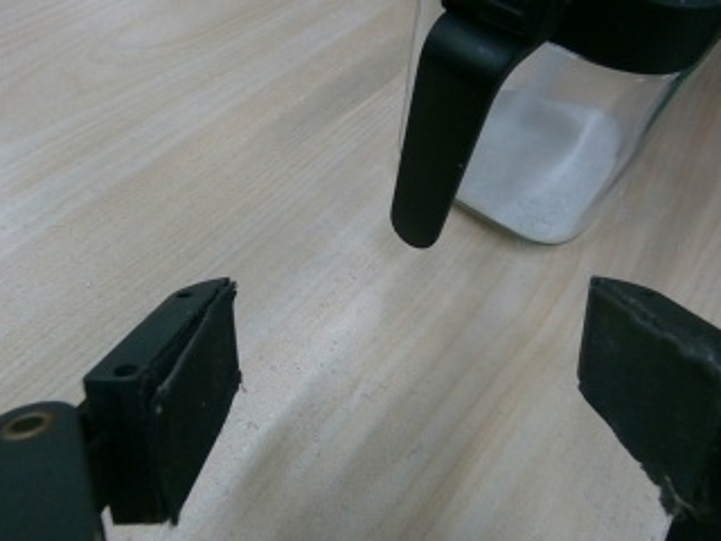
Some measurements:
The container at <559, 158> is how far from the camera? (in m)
About 0.136 meters.
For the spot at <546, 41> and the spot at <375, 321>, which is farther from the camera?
The spot at <375, 321>.
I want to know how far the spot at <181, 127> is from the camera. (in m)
About 0.188 meters.
